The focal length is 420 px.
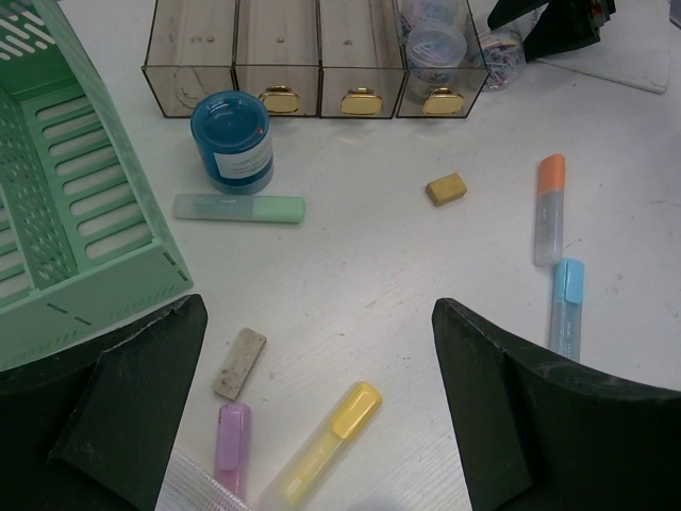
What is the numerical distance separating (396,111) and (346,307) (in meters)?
0.213

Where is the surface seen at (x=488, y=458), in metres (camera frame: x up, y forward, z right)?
(-0.047, 0.097, 0.037)

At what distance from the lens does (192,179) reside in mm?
398

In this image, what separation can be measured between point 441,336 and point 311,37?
442 millimetres

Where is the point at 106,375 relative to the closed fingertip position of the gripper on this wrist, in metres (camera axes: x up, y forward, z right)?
(-0.008, -0.062, -0.042)

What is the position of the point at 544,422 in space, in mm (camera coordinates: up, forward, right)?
(-28, 72, 37)

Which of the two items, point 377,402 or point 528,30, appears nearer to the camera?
point 377,402

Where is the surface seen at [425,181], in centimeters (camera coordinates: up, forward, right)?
(7.7, 41.3, 9.2)

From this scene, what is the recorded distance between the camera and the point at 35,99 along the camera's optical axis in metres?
0.412

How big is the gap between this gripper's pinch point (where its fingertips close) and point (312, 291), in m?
0.214

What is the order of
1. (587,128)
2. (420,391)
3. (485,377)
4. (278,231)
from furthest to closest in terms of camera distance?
(587,128)
(278,231)
(420,391)
(485,377)

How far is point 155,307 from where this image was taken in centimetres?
35.2

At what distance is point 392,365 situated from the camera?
343 mm

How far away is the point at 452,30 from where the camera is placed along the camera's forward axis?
0.422 m

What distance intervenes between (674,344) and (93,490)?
44.8cm

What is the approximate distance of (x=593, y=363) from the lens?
0.353 m

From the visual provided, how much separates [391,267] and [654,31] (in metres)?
0.468

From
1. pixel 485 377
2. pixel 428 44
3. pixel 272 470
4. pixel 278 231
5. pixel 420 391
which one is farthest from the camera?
pixel 428 44

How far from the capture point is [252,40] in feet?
1.536

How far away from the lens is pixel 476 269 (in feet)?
1.246

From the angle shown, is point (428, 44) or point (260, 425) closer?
point (260, 425)

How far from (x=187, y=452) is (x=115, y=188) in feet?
0.796

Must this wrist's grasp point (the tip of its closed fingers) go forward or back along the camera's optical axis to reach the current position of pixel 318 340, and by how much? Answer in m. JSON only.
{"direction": "forward", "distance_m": 0.198}

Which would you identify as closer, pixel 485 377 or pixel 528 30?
pixel 485 377

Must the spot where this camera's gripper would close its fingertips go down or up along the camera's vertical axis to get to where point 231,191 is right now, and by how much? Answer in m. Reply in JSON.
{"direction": "up", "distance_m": 0.080}

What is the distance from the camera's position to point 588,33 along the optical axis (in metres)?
0.429

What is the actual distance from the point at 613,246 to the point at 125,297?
0.437 metres
